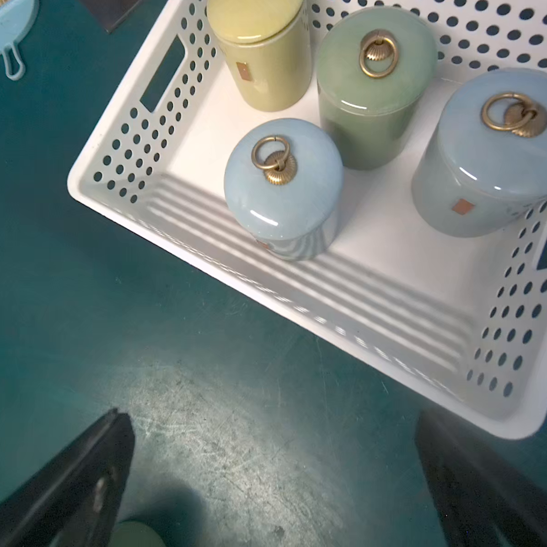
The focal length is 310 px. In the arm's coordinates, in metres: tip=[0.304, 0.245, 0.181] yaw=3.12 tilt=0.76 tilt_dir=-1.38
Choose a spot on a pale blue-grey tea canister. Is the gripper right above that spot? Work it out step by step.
Pale blue-grey tea canister: pixel (511, 145)
Where the gripper would land: (315, 384)
Offset right in the picture ≈ 0.122 m
Offset up in the picture ≈ 0.132 m
Picture right, in the arm's axes = (cos(yaw), sin(yaw)) = (cos(3.12), sin(3.12)) = (-1.000, 0.022)
Picture up, in the arm's axes = (-sin(yaw), cos(yaw)) = (-0.022, -1.000)
Move = offset right × picture right + offset up × picture up = 0.122 × (-1.000, 0.022) + 0.132 × (-0.022, -1.000) = (-0.125, -0.129) m
Goal = tip + move = (0.304, 0.245) + (-0.125, -0.129) = (0.179, 0.116) m
Distance to move = √((-0.125)² + (-0.129)²) = 0.180 m
Lined up (within 0.02 m)? 0.180 ≥ 0.02, so no
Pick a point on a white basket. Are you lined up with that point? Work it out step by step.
White basket: pixel (407, 294)
Where the gripper would land: (315, 384)
Offset right in the picture ≈ 0.079 m
Offset up in the picture ≈ 0.068 m
Picture right, in the arm's axes = (cos(yaw), sin(yaw)) = (cos(3.12), sin(3.12)) = (-1.000, 0.022)
Picture up, in the arm's axes = (-sin(yaw), cos(yaw)) = (-0.022, -1.000)
Move = offset right × picture right + offset up × picture up = 0.079 × (-1.000, 0.022) + 0.068 × (-0.022, -1.000) = (-0.080, -0.066) m
Goal = tip + move = (0.304, 0.245) + (-0.080, -0.066) = (0.224, 0.179) m
Distance to move = √((-0.080)² + (-0.066)²) = 0.104 m
Lined up (within 0.02 m)? 0.104 ≥ 0.02, so no
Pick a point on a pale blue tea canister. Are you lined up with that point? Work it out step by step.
Pale blue tea canister: pixel (285, 172)
Where the gripper would land: (315, 384)
Offset right in the picture ≈ -0.009 m
Offset up in the picture ≈ 0.126 m
Picture right, in the arm's axes = (cos(yaw), sin(yaw)) = (cos(3.12), sin(3.12)) = (-1.000, 0.022)
Picture up, in the arm's axes = (-sin(yaw), cos(yaw)) = (-0.022, -1.000)
Move = offset right × picture right + offset up × picture up = -0.009 × (-1.000, 0.022) + 0.126 × (-0.022, -1.000) = (0.006, -0.126) m
Goal = tip + move = (0.304, 0.245) + (0.006, -0.126) = (0.310, 0.119) m
Distance to move = √(0.006² + (-0.126)²) = 0.126 m
Lined up (within 0.02 m)? 0.126 ≥ 0.02, so no
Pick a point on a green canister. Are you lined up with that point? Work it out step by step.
Green canister: pixel (376, 54)
Where the gripper would land: (315, 384)
Offset right in the picture ≈ 0.053 m
Offset up in the picture ≈ 0.199 m
Picture right, in the arm's axes = (cos(yaw), sin(yaw)) = (cos(3.12), sin(3.12)) = (-1.000, 0.022)
Picture up, in the arm's axes = (-sin(yaw), cos(yaw)) = (-0.022, -1.000)
Move = offset right × picture right + offset up × picture up = 0.053 × (-1.000, 0.022) + 0.199 × (-0.022, -1.000) = (-0.057, -0.198) m
Goal = tip + move = (0.304, 0.245) + (-0.057, -0.198) = (0.247, 0.047) m
Distance to move = √((-0.057)² + (-0.198)²) = 0.206 m
Lined up (within 0.02 m)? 0.206 ≥ 0.02, so no
